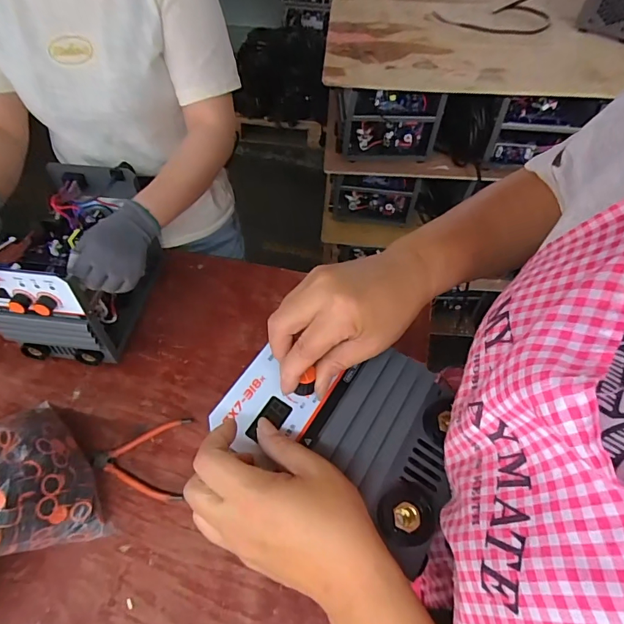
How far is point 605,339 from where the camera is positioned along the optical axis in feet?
0.617

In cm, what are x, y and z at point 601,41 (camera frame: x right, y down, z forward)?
(74.0, -69.3, 112.7)

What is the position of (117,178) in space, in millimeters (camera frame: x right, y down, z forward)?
(-297, -204, 643)

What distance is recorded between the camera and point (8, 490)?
17.01 inches

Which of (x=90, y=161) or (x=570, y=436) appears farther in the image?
(x=90, y=161)

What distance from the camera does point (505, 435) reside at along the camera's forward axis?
0.743ft

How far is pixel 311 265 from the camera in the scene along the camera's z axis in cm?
190.0

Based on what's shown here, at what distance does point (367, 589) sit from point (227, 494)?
101mm

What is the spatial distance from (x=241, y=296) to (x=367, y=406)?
43.5 cm

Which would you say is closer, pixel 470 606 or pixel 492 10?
pixel 470 606

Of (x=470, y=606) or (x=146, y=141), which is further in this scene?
(x=146, y=141)

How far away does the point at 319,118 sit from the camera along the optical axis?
231.6cm

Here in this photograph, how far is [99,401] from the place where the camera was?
24.16 inches

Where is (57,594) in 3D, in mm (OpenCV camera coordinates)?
(-288, 320, 472)

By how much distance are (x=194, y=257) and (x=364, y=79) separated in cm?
56.4

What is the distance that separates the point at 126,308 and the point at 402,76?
795mm

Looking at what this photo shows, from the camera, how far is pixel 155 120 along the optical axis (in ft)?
2.049

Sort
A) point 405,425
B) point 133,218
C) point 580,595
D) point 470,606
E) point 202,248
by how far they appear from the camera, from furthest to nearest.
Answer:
point 202,248 → point 133,218 → point 405,425 → point 470,606 → point 580,595

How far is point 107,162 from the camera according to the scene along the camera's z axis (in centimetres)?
67.3

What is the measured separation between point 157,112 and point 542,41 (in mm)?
1078

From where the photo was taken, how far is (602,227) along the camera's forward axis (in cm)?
23.8

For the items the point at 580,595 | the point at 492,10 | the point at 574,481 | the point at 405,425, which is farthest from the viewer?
the point at 492,10

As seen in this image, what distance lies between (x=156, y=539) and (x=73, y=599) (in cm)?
10.2
